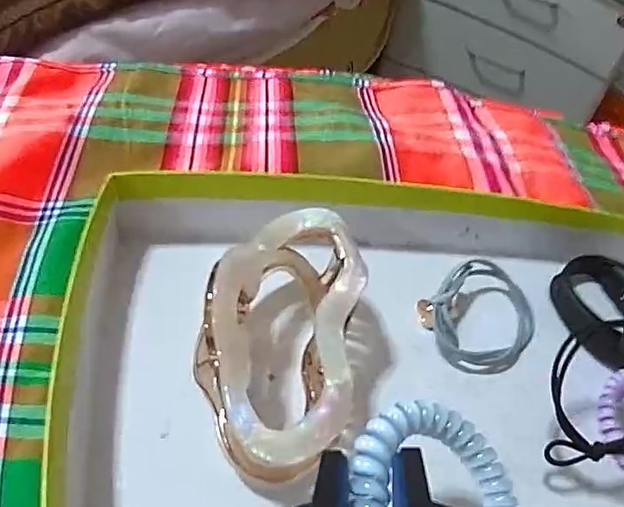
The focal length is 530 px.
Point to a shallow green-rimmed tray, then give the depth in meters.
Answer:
[72,392], 0.145 meters

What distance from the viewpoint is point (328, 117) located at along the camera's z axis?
29.1 cm

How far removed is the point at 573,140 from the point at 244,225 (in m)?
0.263

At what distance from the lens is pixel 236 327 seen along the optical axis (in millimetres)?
152

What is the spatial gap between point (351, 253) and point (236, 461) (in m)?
0.075

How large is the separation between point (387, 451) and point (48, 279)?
0.491 ft

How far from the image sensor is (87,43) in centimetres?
40.0

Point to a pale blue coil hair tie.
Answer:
(444, 427)

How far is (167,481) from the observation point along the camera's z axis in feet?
0.491

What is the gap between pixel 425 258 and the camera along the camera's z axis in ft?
0.773

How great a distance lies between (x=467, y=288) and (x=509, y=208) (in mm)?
43

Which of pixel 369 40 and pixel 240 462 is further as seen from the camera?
pixel 369 40

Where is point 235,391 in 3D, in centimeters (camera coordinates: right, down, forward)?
(-2.1, 3.7, 14.0)

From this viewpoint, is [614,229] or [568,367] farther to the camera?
[614,229]

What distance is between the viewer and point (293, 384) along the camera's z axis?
18.1 centimetres

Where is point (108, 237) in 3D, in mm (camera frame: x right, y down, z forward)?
(-78, -8, 194)

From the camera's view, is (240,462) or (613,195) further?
(613,195)

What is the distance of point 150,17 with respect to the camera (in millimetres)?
443

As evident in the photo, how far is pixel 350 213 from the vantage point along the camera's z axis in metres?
0.225
